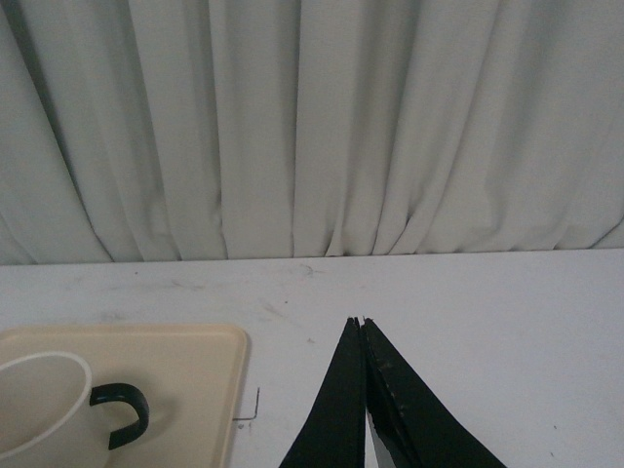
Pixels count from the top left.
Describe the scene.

A white mug with a dark handle is at the lower left, with a beige tray on a white surface. Dark, pointed gripper fingers reach in from the bottom edge, and a pale curtain hangs across the back.

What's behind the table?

A pale, pleated curtain.

How far away does pixel 590,250 sit from the point where this was shot? Measure in cm.

~63.1 centimeters.

Determine the distance from pixel 370,137 to the point located at 196,361. Measure in cm.

~34.3 centimeters.

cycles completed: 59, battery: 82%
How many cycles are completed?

59 cycles

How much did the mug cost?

Can't tell from the photo.

